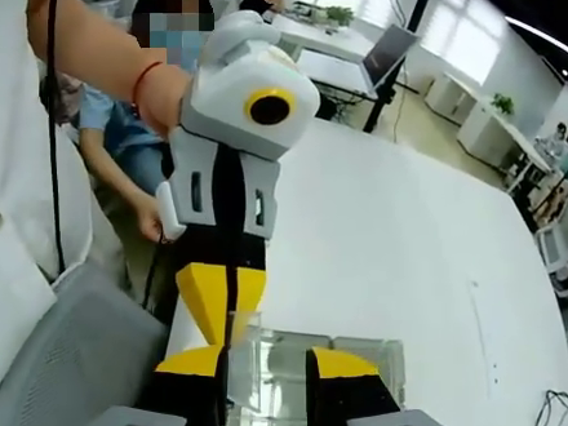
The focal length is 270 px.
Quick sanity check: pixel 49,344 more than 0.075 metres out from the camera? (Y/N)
Y
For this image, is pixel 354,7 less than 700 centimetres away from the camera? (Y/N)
Y
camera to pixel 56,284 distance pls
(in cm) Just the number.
16.3
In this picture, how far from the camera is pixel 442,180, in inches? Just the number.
29.5
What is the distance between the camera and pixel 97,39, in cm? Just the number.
18.6
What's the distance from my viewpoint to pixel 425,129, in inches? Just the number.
124.2
